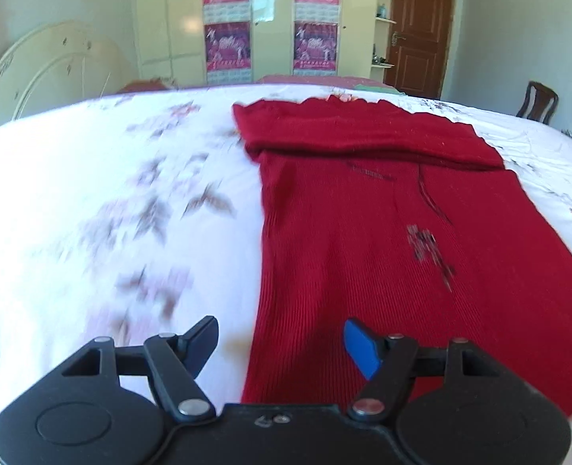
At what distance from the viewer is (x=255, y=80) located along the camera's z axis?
2.309 metres

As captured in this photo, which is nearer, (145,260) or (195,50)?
(145,260)

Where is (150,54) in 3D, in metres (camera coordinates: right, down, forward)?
(-1.138, -1.535, 1.988)

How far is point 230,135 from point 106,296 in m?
0.273

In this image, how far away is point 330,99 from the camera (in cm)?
49.1

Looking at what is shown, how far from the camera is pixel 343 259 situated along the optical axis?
20.4 cm

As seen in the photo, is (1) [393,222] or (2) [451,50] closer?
(1) [393,222]

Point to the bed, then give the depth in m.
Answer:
(92, 182), 0.291 m

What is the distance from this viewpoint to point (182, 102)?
0.506 meters

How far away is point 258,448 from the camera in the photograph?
0.047 metres

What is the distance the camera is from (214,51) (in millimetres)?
2097

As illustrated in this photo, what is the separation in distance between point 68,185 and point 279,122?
28.4 cm

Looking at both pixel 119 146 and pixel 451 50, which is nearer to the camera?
pixel 119 146

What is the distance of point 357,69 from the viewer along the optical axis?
236.7 cm

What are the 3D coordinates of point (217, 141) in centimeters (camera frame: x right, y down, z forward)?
(-8.8, -11.9, 36.6)

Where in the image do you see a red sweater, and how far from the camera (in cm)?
(390, 242), 21.8 cm

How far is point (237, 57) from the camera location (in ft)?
7.122

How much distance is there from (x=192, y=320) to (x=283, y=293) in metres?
0.059

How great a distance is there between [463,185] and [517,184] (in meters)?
0.108
